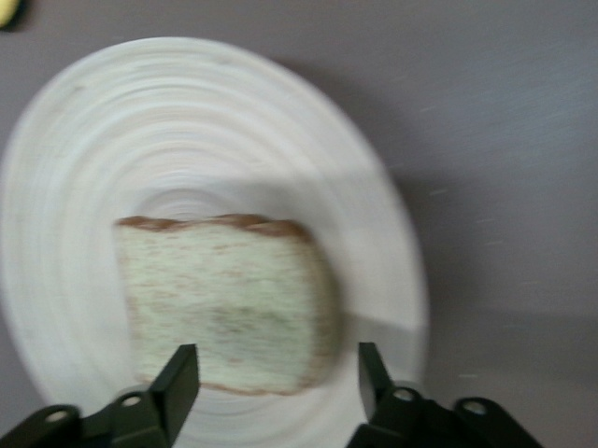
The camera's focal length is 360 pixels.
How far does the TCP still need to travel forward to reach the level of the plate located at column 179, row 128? about 0.069 meters
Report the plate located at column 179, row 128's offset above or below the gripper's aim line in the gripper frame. up 0.112 meters
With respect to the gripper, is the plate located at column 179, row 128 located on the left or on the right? left
